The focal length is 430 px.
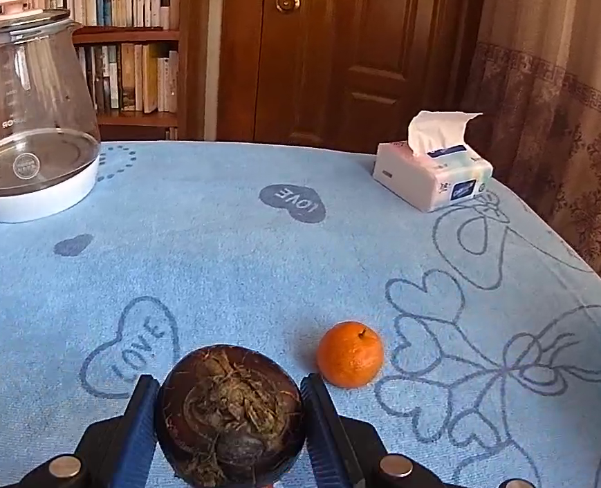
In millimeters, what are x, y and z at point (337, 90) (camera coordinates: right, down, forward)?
(134, -505, 1340)

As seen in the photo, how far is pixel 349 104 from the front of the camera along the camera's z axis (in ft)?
4.464

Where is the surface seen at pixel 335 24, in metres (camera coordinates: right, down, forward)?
(0.132, -0.698, 1.231)

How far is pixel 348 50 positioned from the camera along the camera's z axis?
4.175 ft

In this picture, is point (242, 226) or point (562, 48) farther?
point (562, 48)

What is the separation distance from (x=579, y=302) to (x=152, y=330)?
0.392 metres

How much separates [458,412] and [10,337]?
288 mm

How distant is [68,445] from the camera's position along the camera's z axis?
0.174 meters

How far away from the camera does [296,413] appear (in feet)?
0.342

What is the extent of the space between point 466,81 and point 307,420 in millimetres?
1307

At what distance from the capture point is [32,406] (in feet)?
0.612

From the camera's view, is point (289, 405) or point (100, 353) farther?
point (100, 353)

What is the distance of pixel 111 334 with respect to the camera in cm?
24.3

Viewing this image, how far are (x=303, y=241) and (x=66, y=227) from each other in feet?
0.677

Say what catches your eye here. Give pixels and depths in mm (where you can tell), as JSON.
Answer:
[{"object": "round dark brown fruit", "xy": [232, 415], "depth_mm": 96}, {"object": "tissue pack", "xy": [433, 177], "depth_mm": 436}, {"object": "orange", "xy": [349, 354], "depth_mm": 232}, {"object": "glass kettle", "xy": [14, 111]}]

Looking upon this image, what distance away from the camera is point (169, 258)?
31.4 cm

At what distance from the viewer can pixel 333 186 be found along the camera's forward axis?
1.546ft

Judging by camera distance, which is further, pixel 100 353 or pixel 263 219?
pixel 263 219
